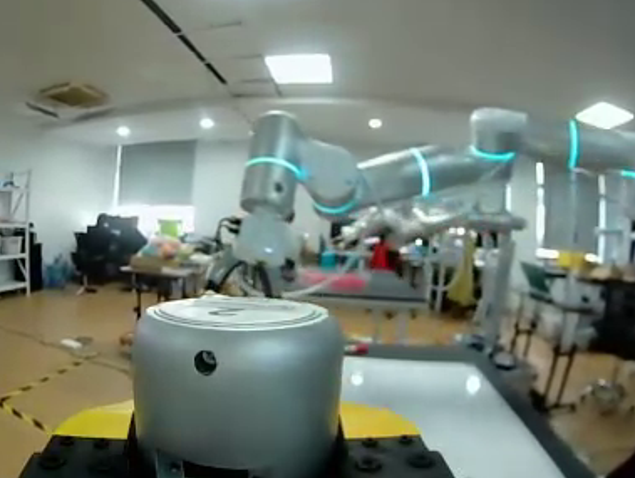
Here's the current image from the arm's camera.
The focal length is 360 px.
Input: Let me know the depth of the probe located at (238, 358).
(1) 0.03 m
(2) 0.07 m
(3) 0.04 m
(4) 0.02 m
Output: 2
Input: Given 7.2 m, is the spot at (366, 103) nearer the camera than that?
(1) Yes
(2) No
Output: 1
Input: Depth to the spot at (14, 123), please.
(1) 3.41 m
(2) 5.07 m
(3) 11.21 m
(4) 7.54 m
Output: 1
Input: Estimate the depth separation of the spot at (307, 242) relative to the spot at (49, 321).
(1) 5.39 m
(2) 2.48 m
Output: 2
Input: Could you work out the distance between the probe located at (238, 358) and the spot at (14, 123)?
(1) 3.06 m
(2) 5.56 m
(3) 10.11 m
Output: 2
